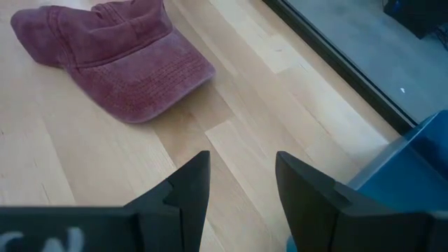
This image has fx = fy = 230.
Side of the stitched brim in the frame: left.
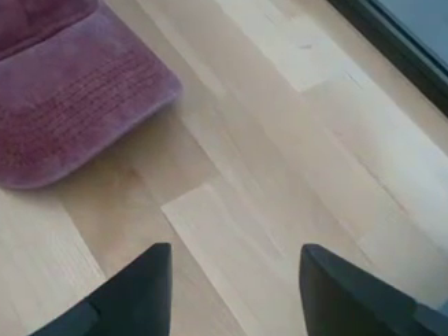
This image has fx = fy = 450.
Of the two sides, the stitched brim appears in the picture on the left.
